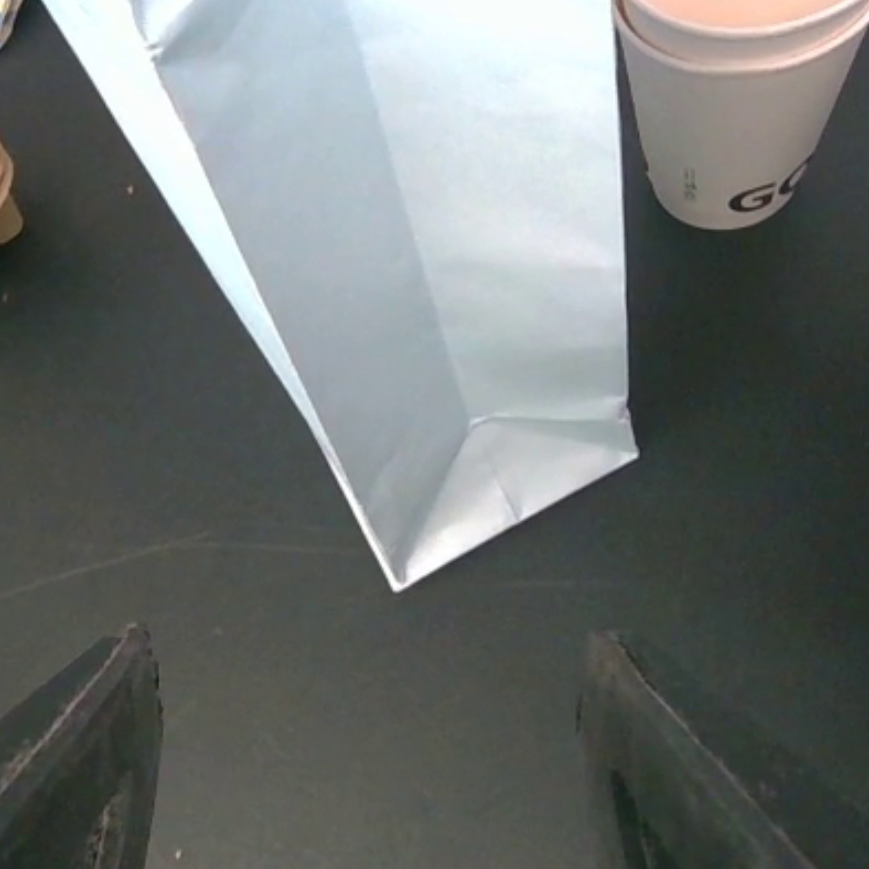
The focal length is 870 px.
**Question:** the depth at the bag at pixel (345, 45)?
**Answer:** 16.5 centimeters.

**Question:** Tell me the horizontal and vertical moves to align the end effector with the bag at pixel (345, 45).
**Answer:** Left by 0.5 centimeters, up by 5.7 centimeters.

